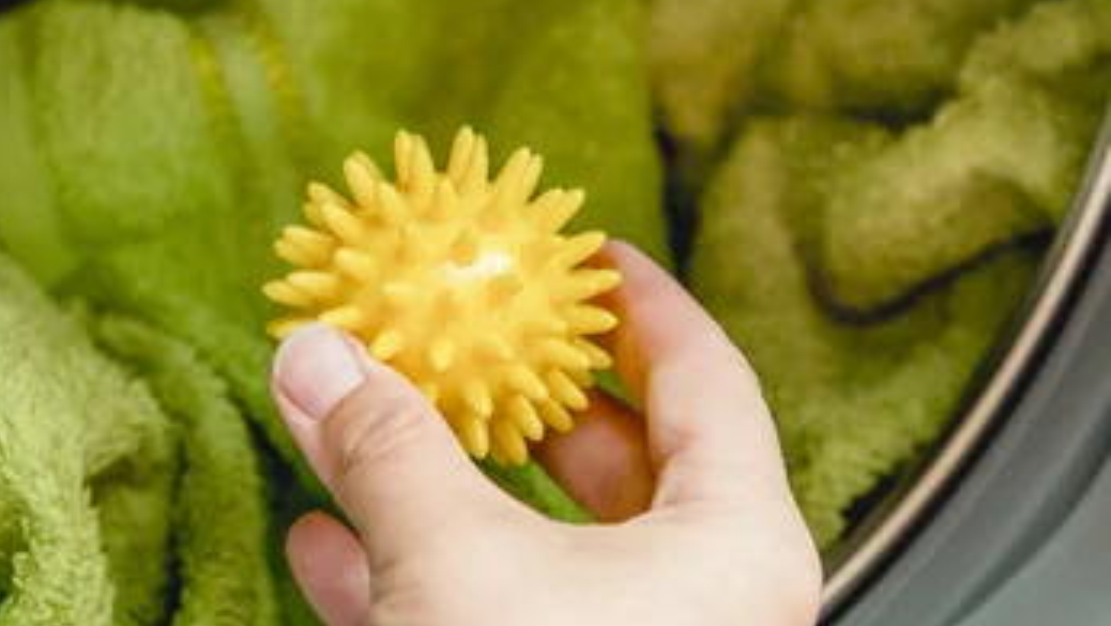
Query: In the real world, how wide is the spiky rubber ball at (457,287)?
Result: ~6.2 centimetres
